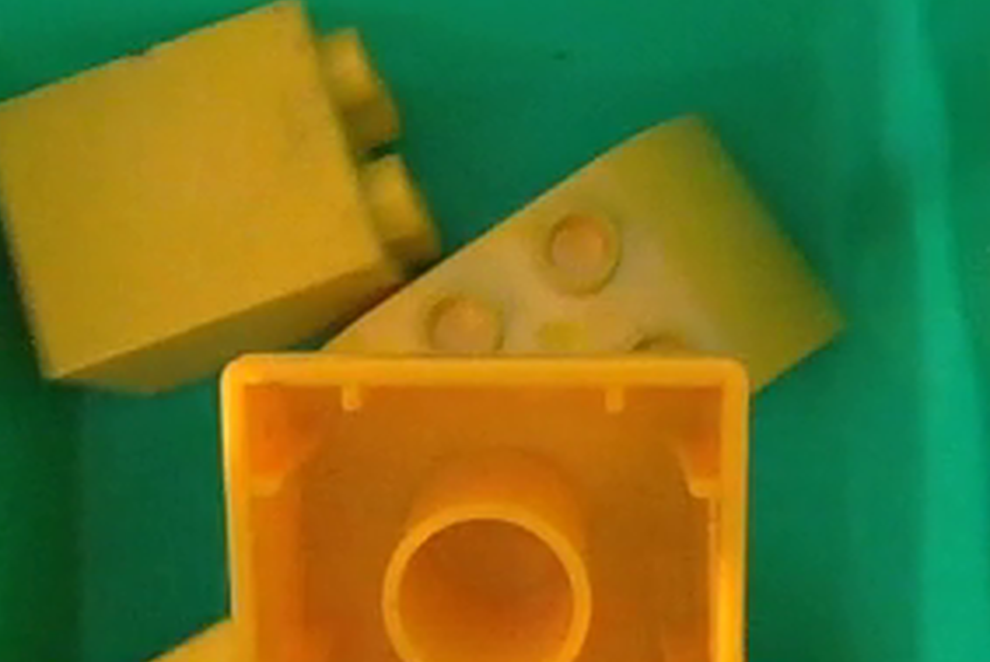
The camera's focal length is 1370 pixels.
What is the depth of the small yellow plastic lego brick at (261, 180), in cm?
15.2
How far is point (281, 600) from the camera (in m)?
0.091
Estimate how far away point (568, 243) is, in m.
0.152
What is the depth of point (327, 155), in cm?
14.7
